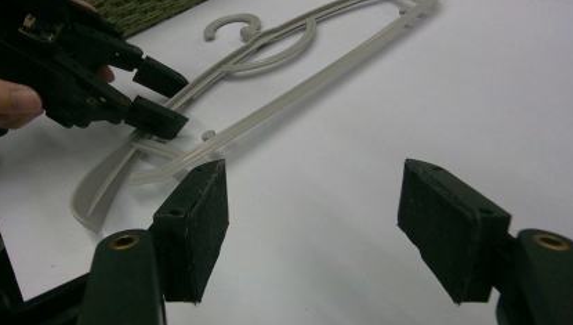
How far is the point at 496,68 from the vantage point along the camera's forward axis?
0.782ft

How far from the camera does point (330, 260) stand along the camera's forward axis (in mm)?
160

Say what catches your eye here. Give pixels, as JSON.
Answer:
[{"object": "hanger", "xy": [286, 31]}]

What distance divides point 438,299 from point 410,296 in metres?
0.012

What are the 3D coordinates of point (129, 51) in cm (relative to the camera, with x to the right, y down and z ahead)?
(-12.4, -8.7, 23.5)

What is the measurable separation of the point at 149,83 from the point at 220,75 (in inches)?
2.45

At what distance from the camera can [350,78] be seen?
0.255 metres

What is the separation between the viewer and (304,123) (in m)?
0.227

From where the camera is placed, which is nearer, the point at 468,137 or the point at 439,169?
the point at 439,169

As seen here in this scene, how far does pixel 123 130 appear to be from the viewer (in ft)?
0.819

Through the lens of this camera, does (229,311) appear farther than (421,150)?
No

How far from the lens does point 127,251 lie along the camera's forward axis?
63 mm

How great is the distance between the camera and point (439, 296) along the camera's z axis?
142mm

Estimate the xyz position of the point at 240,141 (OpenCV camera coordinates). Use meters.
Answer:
(-0.034, -0.015, 0.224)

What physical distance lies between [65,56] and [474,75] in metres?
0.293

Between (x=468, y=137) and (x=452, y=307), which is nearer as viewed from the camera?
(x=452, y=307)

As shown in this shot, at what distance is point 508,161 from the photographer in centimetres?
18.3

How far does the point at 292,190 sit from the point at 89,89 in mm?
144
